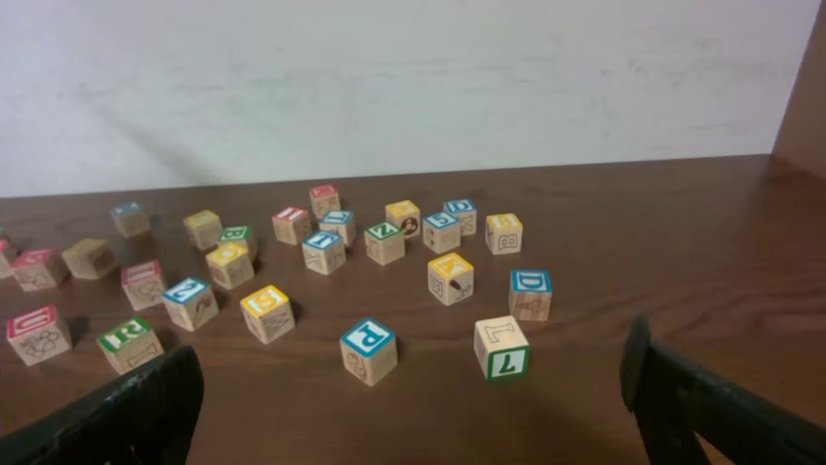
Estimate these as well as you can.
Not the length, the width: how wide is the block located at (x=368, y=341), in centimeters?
4.1 centimeters

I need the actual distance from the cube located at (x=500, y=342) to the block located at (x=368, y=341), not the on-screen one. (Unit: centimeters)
9.2 centimeters

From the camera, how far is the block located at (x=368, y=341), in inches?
11.6 inches

